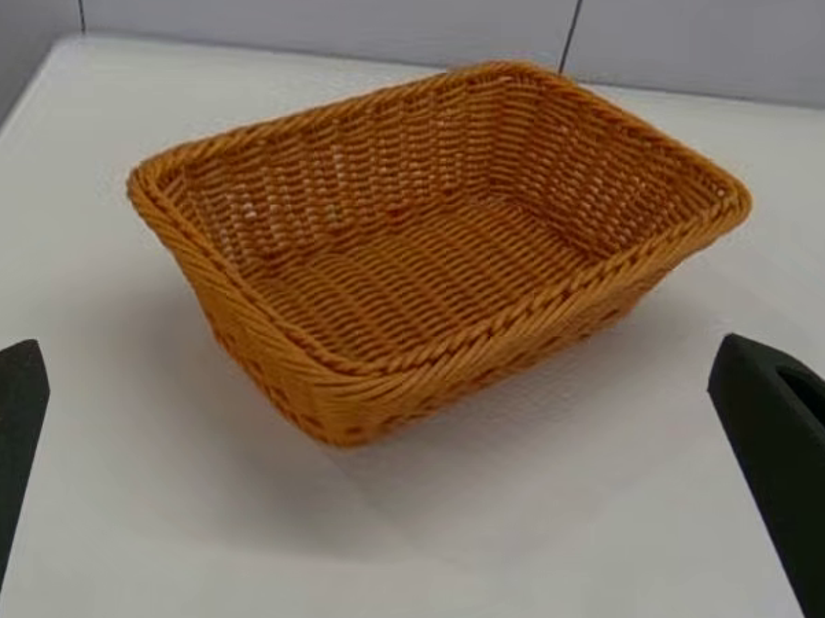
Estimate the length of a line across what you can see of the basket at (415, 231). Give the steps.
Actual size: about 18.4 cm
Opposite edges: (387, 89), (522, 368)
Size in the image = sqrt((522 - 387)^2 + (368 - 89)^2) = 310 px
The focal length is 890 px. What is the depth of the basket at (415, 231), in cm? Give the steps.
Distance from the camera = focal length * actual size / size in the image = 890 * 18.4 / 310 = 52.8 cm
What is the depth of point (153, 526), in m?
0.400
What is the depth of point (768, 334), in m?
0.540
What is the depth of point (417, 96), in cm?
53.3
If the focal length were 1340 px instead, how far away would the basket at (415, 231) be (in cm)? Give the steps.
Distance from the camera = focal length * actual size / size in the image = 1340 * 18.4 / 310 = 79.5 cm
